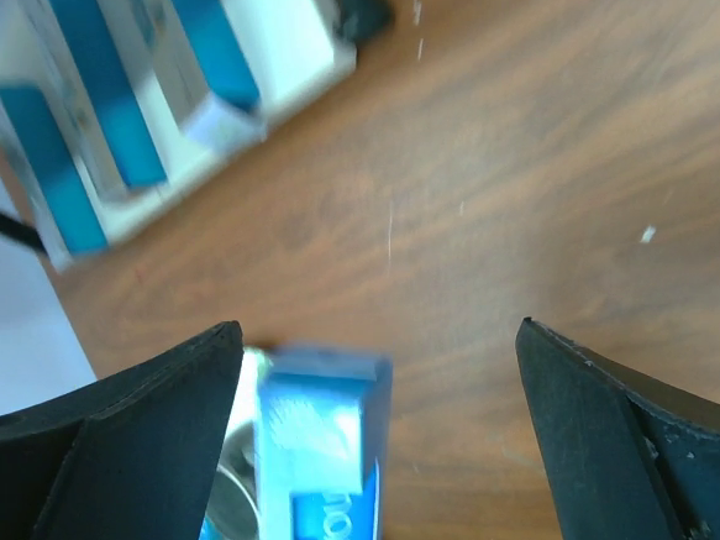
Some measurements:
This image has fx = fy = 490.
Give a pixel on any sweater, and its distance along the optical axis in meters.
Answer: I don't see any sweater in this image.
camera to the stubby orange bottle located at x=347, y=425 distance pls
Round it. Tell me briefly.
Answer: I don't see a stubby orange bottle.
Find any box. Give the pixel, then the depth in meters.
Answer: x=325, y=462, 0.16 meters
